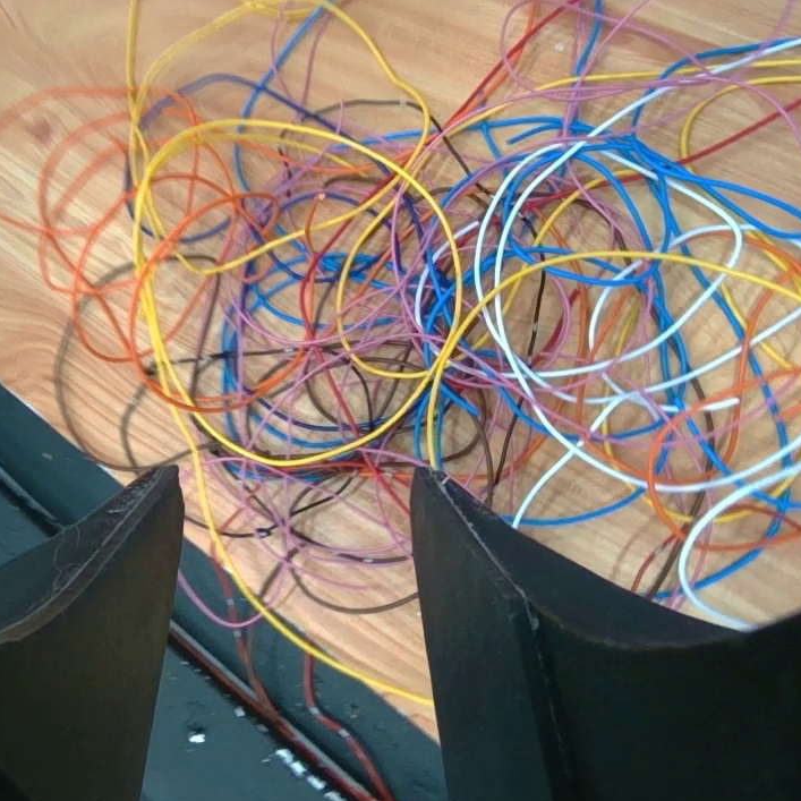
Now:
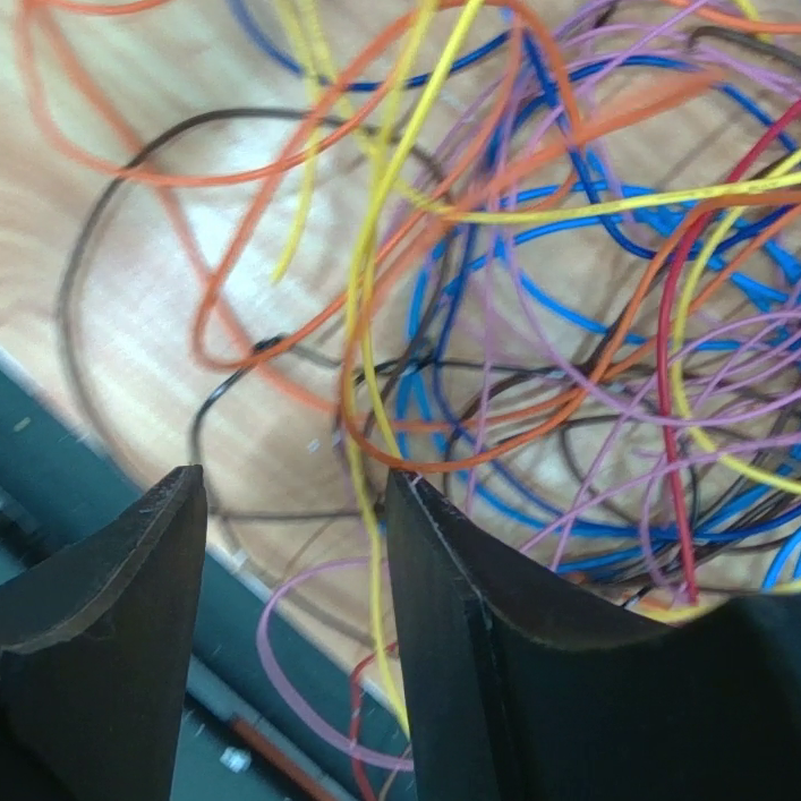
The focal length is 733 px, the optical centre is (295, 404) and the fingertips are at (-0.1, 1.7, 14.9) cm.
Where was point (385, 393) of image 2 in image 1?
[194, 374]
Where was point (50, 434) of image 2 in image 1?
[60, 457]
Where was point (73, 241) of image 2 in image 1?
[61, 339]
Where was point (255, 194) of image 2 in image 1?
[135, 291]
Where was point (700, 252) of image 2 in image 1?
[344, 272]
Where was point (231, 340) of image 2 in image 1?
[138, 373]
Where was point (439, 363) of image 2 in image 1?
[232, 357]
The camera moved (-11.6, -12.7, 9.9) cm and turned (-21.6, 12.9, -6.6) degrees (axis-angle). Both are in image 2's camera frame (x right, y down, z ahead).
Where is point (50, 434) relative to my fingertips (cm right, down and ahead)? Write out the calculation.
Match in image 1: (60, 457)
Lens distortion: small
Without the rotation = (60, 457) rotated by (21.6, -12.9, 6.6) degrees = (-149, 119)
Shift in y = 119 - 434 = -315 px
Pixels from centre = 119 - 404 = -285 px
Depth = (focal length · move down - pixels from centre · move ahead) / shift = (733 · (-12.7) - (-285) · 9.9) / (-315) = (-9309.1 - (-2821.5)) / (-315) = -6487.6 / (-315) = 20.6 cm
Right of the camera = (x - centre x) · depth / focal length = (50 - 295) · 20.6 / 733 = -6.9 cm
Down from the camera = (y - centre y) · depth / focal length = (434 - 404) · 20.6 / 733 = 0.8 cm
From the fingertips = (right, down, depth) - fingertips = (-6.9, 0.8, 20.6) - (-0.1, 1.7, 14.9) = (-6.8, -0.9, 5.7) cm
If I closed now, would that point be between the fingertips? no
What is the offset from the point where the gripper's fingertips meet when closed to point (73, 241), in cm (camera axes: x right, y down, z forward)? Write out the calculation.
Match in image 1: (61, 339)
Lens distortion: small
Without the rotation = (61, 339) rotated by (21.6, -12.9, 6.6) degrees = (-157, -38)
Shift in y = -38 - 241 = -279 px
Pixels from centre = -38 - 404 = -442 px
Depth = (focal length · move down - pixels from centre · move ahead) / shift = (733 · (-12.7) - (-442) · 9.9) / (-279) = (-9309.1 - (-4375.8)) / (-279) = -4933.3 / (-279) = 17.7 cm
Right of the camera = (x - centre x) · depth / focal length = (73 - 295) · 17.7 / 733 = -5.4 cm
Down from the camera = (y - centre y) · depth / focal length = (241 - 404) · 17.7 / 733 = -3.9 cm
From the fingertips = (right, down, depth) - fingertips = (-5.4, -3.9, 17.7) - (-0.1, 1.7, 14.9) = (-5.3, -5.6, 2.8) cm
If I closed now, would that point be between the fingertips? no
